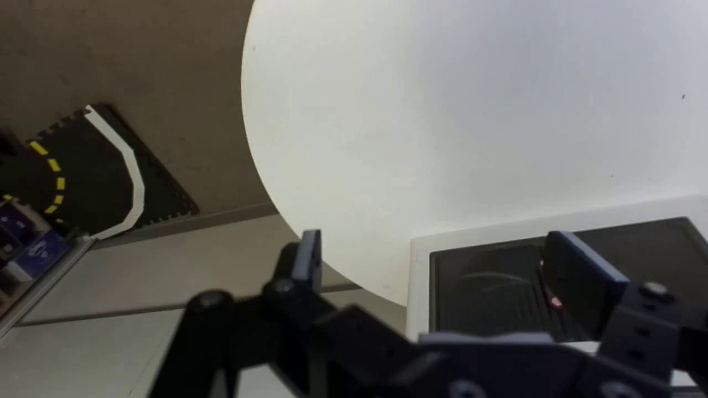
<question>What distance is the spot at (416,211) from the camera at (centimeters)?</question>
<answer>About 78.5 centimeters</answer>
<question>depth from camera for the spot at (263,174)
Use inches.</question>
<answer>About 31.8 inches</answer>
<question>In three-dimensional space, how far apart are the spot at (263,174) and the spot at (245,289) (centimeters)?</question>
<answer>About 86.4 centimeters</answer>
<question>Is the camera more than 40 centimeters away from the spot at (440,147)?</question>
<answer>Yes</answer>
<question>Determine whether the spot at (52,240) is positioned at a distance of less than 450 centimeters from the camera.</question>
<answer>Yes</answer>
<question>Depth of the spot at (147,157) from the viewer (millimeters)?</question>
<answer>About 1850 millimeters</answer>
